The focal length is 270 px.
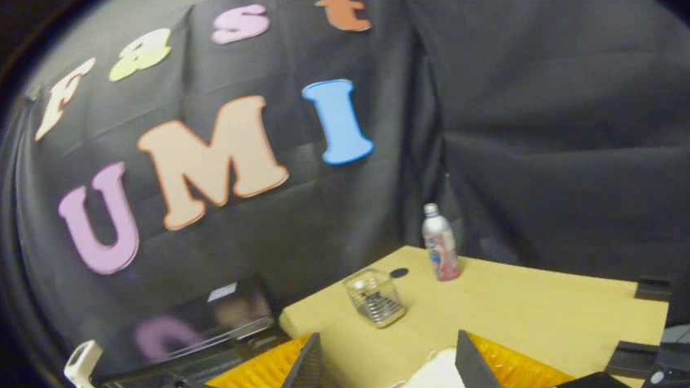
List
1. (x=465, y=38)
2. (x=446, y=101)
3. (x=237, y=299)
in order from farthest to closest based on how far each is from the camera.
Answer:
(x=446, y=101)
(x=465, y=38)
(x=237, y=299)

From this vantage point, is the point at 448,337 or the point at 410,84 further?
the point at 410,84

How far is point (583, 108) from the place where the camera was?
47.8 cm

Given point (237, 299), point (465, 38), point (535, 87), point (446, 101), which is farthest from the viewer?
point (446, 101)

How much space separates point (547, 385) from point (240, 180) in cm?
71.3

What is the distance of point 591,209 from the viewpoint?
1.754 feet

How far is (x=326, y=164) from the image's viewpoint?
0.778 meters

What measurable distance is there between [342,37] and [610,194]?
1052mm

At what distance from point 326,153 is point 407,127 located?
1.076ft

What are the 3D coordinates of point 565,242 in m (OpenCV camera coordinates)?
(0.694, 0.153, 0.627)

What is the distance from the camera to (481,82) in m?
0.757

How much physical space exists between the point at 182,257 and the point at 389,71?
94.2 centimetres

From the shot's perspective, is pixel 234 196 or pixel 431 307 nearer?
pixel 431 307

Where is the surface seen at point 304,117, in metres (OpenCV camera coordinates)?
(-0.124, -0.259, 0.758)

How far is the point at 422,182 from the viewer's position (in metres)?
0.935

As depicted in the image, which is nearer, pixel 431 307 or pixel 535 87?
pixel 431 307

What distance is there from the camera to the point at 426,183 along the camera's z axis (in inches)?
37.12

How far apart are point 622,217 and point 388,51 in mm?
1025

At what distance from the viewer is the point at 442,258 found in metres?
0.493

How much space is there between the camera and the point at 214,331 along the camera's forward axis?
21.9 centimetres

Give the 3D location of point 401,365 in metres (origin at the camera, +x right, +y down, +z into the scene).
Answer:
(0.069, 0.272, 0.295)

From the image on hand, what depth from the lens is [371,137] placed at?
85.3cm

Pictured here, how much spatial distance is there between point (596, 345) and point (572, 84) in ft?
2.413
